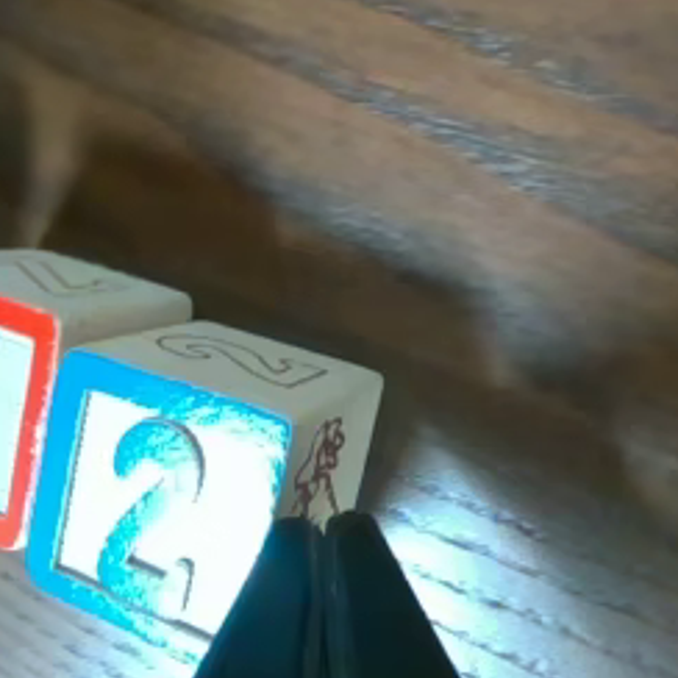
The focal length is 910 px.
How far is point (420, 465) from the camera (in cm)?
11.7
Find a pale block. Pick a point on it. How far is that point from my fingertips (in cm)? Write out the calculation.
Where the fingertips would meet: at (309, 585), depth: about 9.5 cm
Pale block: at (212, 423), depth: about 9.3 cm
Forward = object depth - fingertip depth = 9.3 - 9.5 = -0.2 cm
Right of the fingertips: about -1.0 cm
Down from the fingertips: about -1.7 cm
Distance = sqrt(forward^2 + right^2 + down^2) = sqrt((-0.2)^2 + (-1.0)^2 + (-1.7)^2) = 2.0 cm
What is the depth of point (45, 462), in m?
0.101
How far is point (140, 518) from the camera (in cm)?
9.7
